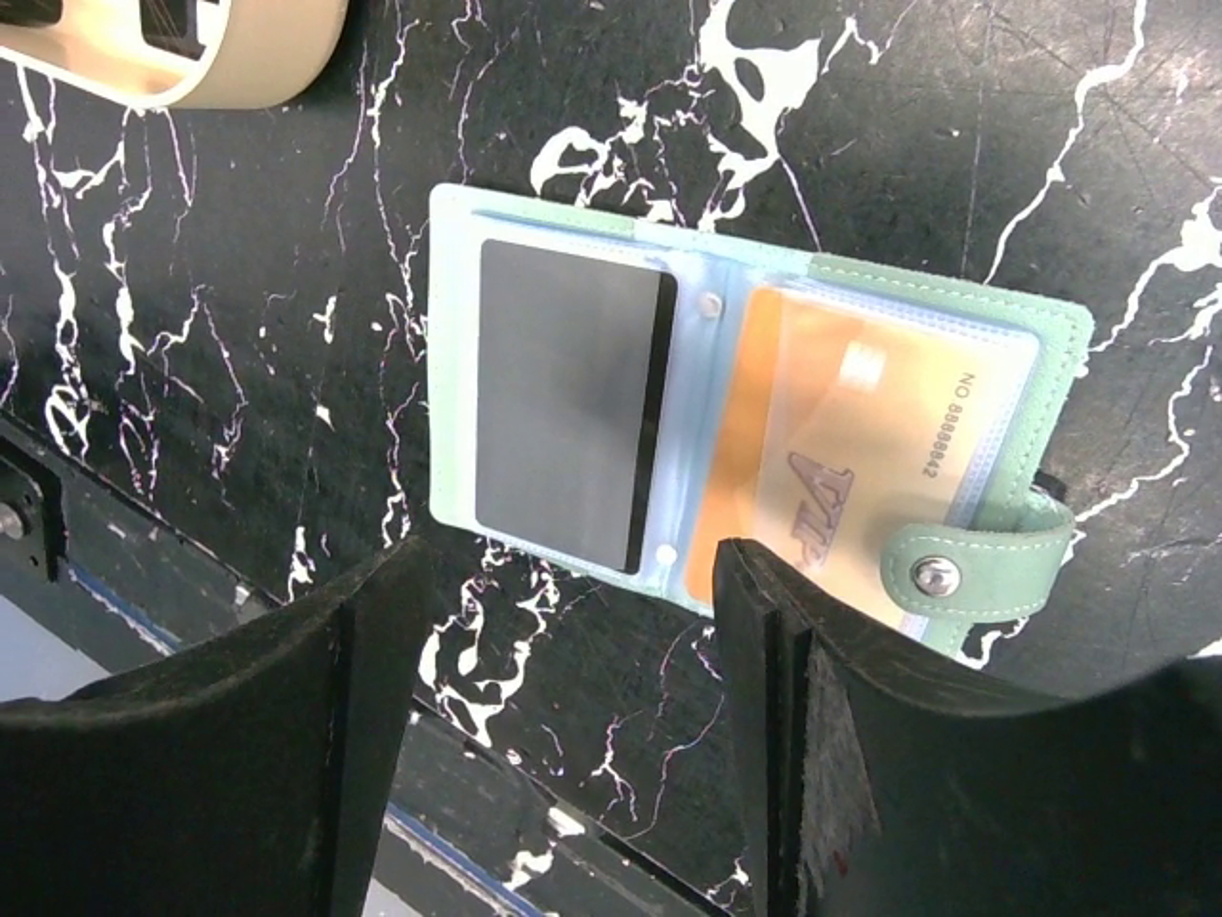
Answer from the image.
Estimate depth: the card holder. (Unit: millimetres) Leave out the unit. Answer: 190
Estimate depth: the orange-tan credit card. (Unit: millimetres) Leave out the unit. Answer: 170
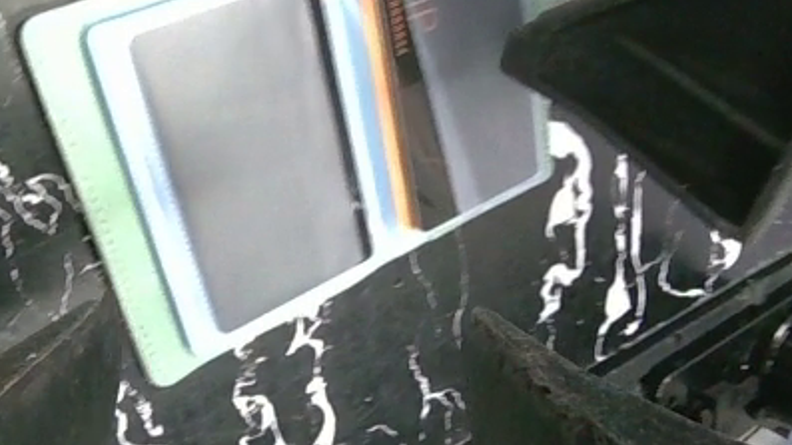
Estimate depth: the dark card at (234,76). (Unit: millimetres) Leave out the unit. Answer: 194
Estimate depth: the black VIP credit card at (445,8). (Unit: millimetres) Leave out the unit. Answer: 228
